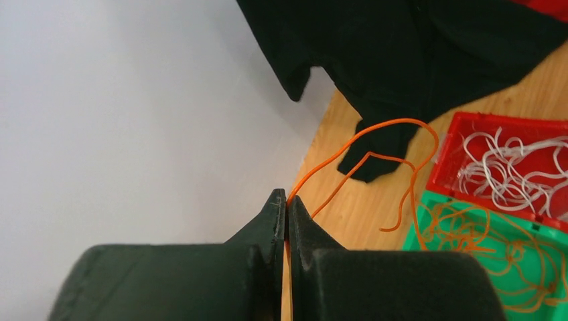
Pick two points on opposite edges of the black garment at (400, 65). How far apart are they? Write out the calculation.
True span ≈ 37.6 cm
Opposite edges: (271, 65), (535, 65)
Apparent span = 535 − 271 = 264 px
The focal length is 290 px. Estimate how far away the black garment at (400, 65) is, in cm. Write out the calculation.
Depth = focal length × true span / apparent span = 290 × 37.6 / 264 = 41.3 cm
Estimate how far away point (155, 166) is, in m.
0.448
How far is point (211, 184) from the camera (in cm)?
52.4
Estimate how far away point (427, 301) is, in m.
0.031
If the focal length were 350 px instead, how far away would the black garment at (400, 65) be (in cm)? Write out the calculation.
Depth = focal length × true span / apparent span = 350 × 37.6 / 264 = 49.8 cm
